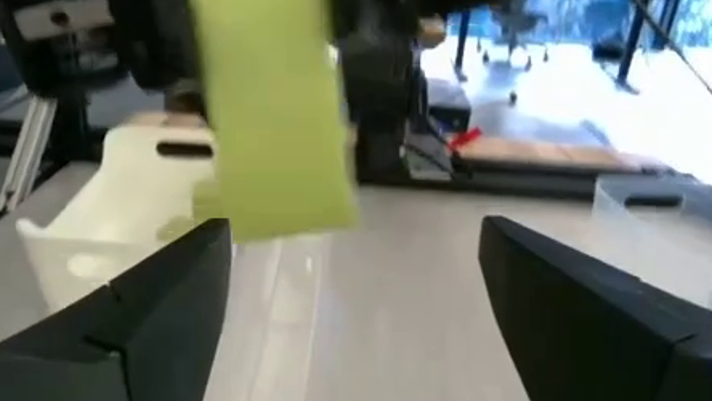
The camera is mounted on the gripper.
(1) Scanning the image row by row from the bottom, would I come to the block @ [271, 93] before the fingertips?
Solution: no
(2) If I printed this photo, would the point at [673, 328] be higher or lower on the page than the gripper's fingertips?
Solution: lower
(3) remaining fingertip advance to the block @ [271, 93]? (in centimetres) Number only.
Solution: 1.6
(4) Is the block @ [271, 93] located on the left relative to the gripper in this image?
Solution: yes
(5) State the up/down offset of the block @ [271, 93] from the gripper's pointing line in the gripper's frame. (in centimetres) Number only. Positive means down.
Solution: -2.8
